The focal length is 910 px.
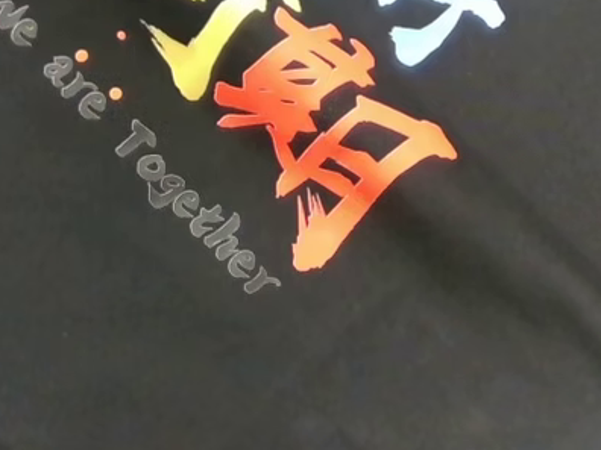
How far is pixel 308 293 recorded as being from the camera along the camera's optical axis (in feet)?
0.92

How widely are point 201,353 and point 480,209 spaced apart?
0.10 m

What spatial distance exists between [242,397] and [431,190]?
0.09m

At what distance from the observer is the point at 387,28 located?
11.04 inches

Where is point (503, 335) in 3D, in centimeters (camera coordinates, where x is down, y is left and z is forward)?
(3.3, -6.1, 27.1)

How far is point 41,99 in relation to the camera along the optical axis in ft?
0.97

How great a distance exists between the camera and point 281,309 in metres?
0.28

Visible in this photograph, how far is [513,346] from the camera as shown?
27.0cm

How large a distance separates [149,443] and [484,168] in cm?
13.3

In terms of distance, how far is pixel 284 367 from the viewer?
28.0 centimetres

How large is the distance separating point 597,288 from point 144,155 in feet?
0.47

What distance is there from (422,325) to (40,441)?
0.12 m

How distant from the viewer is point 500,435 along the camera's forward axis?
269 mm

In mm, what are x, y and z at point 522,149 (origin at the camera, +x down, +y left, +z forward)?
(-23, -67, 274)

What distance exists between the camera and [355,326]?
277mm

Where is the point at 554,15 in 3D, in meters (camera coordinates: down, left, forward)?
(-0.063, -0.077, 0.275)

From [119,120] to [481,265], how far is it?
12.1cm

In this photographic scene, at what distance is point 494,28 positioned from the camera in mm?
277
